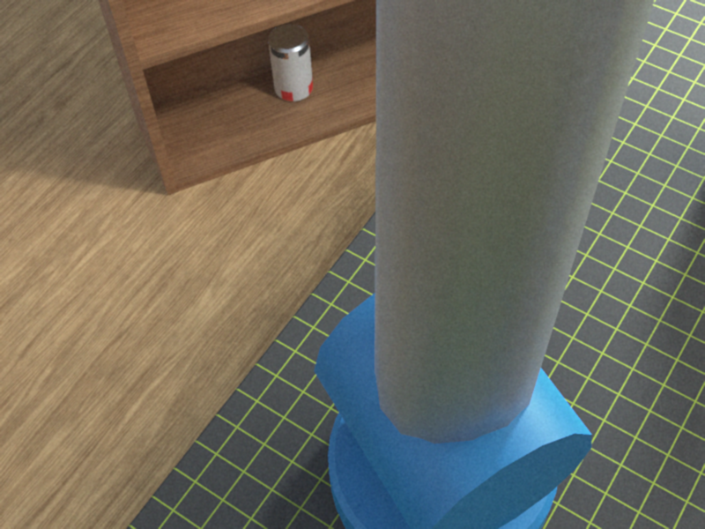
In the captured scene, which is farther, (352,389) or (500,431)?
(352,389)

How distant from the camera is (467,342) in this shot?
0.39 m

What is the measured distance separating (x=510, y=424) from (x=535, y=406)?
0.063 ft

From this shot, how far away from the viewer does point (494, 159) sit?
0.970ft

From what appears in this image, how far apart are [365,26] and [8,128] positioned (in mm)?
644

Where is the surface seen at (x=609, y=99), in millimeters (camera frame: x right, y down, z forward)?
(76, -49, 290)

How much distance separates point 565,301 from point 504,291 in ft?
1.10

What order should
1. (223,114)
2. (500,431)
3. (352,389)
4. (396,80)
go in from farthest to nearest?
(223,114), (352,389), (500,431), (396,80)

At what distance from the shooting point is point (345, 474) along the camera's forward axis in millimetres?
580

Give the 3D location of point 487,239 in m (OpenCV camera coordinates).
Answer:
(0.046, -0.008, 0.331)

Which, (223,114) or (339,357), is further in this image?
(223,114)

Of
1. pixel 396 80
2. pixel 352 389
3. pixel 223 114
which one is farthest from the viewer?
pixel 223 114

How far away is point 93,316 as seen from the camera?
1.48m

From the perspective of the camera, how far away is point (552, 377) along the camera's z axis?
25.55 inches

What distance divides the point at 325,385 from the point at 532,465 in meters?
0.12

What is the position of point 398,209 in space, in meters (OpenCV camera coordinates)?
(0.016, -0.019, 0.345)

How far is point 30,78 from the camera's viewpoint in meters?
1.75

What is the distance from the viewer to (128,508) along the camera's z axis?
131.1 cm

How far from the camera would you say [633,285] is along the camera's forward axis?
0.69 meters

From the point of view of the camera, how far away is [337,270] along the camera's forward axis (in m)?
0.70

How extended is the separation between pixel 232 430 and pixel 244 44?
1123 millimetres

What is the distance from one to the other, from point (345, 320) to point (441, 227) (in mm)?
192
